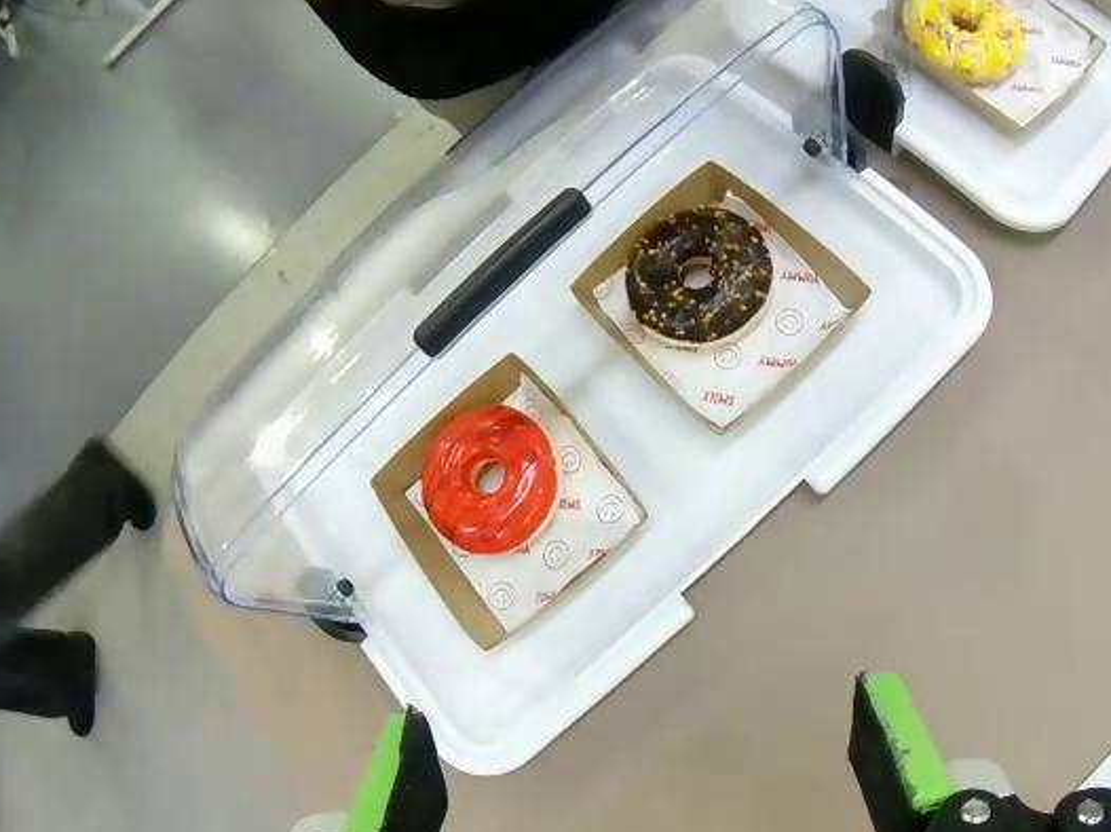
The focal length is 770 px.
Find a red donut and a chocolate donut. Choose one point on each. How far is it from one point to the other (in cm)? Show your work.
Red donut: at (497, 522), depth ≈ 46.5 cm
Chocolate donut: at (708, 239), depth ≈ 46.0 cm
Difference across the image ≈ 22.0 cm
Depth difference = 46.5 − 46.0 = 0.5 cm
Total distance = √(difference across the image² + depth difference²) = √(22.0² + 0.5²) = 22.0 cm
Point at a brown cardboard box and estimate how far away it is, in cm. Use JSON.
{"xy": [708, 184], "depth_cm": 47.9}
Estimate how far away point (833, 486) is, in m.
0.423
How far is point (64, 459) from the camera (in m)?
1.879
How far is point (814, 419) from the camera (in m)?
0.450
